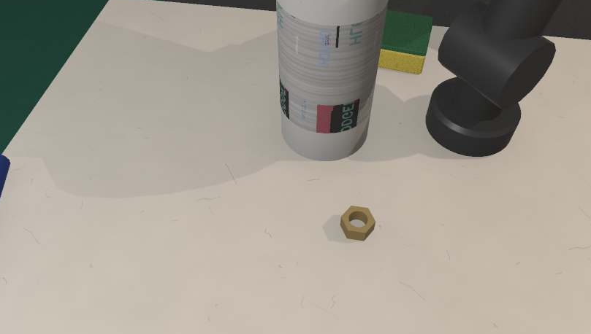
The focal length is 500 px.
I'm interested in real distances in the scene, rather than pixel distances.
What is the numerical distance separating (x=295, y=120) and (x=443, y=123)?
0.462 feet

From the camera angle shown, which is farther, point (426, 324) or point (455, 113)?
point (455, 113)

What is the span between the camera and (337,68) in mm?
395

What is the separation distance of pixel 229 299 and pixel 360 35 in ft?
0.75

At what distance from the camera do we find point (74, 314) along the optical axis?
38.9 cm

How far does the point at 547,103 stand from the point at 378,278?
0.29 meters

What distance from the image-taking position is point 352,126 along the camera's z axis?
0.46 metres

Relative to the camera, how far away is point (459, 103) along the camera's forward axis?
0.47 metres

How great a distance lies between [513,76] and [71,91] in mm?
445

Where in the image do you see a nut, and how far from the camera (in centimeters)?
(359,215), 43.7 centimeters

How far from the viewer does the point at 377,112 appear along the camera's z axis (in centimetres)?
52.6

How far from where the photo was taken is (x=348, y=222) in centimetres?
42.5

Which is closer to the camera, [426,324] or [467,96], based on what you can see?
[426,324]

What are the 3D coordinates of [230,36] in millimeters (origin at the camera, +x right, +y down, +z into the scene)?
(-79, -159, 609)

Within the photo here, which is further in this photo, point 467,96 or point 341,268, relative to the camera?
point 467,96

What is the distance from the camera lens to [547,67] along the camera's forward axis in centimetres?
43.4

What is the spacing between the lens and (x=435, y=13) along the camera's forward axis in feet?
2.62

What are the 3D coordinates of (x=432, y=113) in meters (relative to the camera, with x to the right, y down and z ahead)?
(0.133, -0.052, 0.487)
